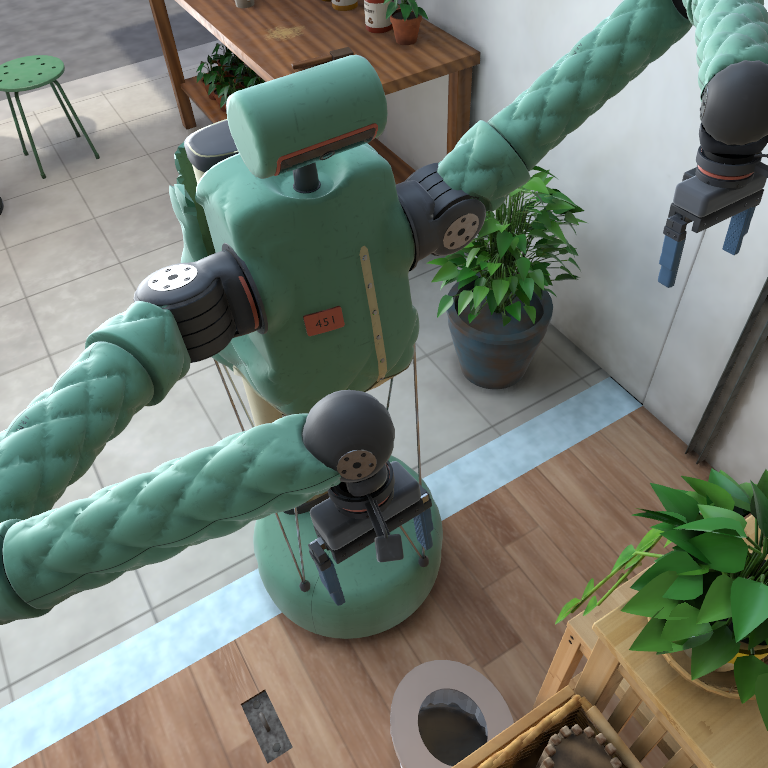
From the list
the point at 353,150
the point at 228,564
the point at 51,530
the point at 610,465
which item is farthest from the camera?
the point at 610,465

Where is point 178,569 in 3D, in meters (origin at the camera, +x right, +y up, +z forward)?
(-0.608, -0.549, 2.090)

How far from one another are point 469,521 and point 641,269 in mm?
929

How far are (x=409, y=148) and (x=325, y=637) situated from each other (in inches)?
82.06

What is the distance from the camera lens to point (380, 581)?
180.4 centimetres

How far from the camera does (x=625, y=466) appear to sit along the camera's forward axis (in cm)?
226.3

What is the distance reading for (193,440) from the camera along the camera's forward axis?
2407 mm

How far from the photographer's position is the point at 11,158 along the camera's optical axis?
145.42 inches

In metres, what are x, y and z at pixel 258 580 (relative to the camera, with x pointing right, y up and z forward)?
(-0.365, -0.572, 2.055)

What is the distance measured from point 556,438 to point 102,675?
60.07 inches

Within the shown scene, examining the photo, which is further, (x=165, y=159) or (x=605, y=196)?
(x=165, y=159)

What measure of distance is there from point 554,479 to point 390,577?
0.705 metres

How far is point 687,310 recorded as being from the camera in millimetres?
2057

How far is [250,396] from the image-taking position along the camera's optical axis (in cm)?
160.6

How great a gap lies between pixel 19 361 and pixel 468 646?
196.9 cm

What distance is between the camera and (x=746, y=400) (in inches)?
78.97

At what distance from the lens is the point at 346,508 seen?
27.51 inches

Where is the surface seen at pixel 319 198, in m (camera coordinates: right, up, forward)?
(-0.097, 0.279, 1.064)

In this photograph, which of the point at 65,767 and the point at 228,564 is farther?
the point at 228,564

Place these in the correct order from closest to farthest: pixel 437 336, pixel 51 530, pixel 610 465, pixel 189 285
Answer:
pixel 51 530
pixel 189 285
pixel 610 465
pixel 437 336

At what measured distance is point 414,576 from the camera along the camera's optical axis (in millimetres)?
1841

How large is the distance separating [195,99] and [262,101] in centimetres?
292.0

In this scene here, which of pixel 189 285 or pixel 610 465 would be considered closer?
pixel 189 285
